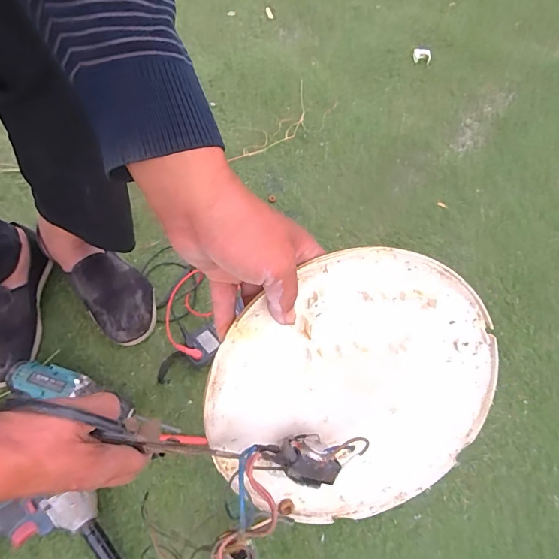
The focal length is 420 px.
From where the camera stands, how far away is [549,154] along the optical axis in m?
0.948

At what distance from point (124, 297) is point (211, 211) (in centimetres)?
46.2

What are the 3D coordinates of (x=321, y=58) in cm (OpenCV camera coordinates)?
(11.4, -60.5, 115.6)

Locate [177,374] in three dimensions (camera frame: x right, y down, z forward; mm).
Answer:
(-156, 146, 650)

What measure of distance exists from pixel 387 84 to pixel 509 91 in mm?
328

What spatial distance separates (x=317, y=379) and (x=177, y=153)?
0.725ft

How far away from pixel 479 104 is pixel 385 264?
949 mm

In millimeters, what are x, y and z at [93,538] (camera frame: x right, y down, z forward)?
(-224, 312, 510)

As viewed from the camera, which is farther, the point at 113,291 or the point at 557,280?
the point at 557,280

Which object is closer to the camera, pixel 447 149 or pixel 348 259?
pixel 348 259

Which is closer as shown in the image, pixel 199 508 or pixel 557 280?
pixel 199 508

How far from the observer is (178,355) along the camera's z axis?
0.666m

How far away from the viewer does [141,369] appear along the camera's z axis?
65.6 cm

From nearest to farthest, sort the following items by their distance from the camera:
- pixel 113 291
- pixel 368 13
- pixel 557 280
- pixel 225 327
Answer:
pixel 225 327 < pixel 113 291 < pixel 557 280 < pixel 368 13

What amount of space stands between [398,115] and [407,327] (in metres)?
0.804

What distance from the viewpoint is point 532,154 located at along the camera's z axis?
947 millimetres

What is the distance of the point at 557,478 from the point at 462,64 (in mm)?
1059

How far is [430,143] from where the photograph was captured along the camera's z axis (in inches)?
38.50

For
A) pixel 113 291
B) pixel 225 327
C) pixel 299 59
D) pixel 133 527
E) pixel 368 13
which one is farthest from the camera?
pixel 368 13

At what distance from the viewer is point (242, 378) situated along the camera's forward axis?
1.152ft

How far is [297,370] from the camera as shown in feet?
1.192

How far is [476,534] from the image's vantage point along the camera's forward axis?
0.542 m

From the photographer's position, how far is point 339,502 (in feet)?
1.386
